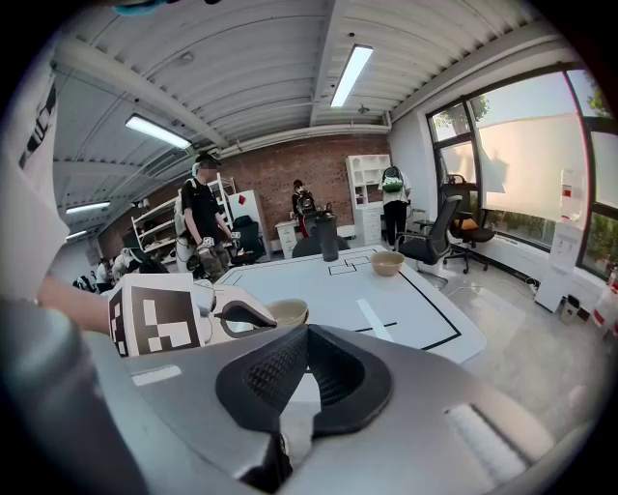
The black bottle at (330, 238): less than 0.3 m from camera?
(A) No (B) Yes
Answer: A
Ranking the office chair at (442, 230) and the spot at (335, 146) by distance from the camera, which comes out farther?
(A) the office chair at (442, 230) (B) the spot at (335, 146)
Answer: B
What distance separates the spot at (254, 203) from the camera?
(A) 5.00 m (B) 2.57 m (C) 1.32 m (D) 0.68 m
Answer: B
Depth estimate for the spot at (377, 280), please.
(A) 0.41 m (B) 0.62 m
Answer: A
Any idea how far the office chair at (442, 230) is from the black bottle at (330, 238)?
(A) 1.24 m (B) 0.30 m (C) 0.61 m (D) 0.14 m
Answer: A
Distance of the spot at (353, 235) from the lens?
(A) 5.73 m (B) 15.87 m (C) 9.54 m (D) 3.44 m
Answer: D
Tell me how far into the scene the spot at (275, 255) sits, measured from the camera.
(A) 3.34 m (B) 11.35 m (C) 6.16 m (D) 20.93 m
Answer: A
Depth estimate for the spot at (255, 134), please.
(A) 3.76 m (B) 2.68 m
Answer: B
